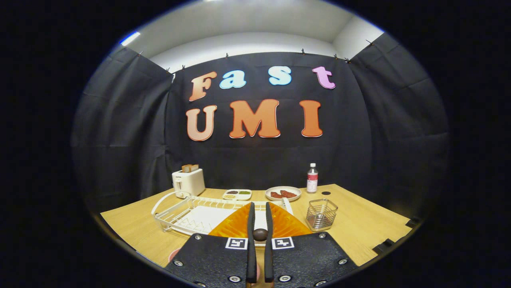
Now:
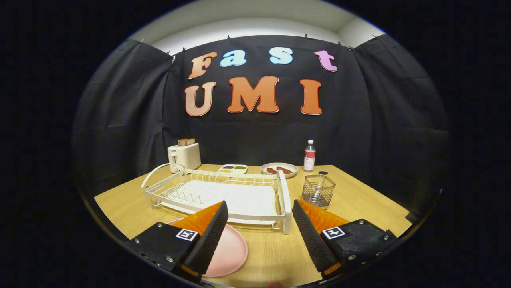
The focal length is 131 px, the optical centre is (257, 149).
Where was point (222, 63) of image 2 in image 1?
[222, 85]
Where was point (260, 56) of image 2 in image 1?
[260, 77]
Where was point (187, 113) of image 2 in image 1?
[190, 137]
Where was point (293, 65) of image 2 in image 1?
[292, 85]
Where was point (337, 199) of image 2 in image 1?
[340, 218]
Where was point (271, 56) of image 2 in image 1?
[270, 76]
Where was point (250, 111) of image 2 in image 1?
[252, 136]
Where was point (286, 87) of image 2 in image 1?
[287, 109]
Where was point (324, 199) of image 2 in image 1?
[328, 220]
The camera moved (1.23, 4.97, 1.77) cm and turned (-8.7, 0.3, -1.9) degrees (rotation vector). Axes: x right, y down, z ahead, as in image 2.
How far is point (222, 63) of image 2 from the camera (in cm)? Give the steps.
Match in image 1: (222, 85)
Lens distortion: too large to triangulate
Estimated depth ~ 74.4 cm
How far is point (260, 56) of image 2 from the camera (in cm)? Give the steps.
Match in image 1: (260, 77)
Lens distortion: too large to triangulate
Estimated depth ~ 71.6 cm
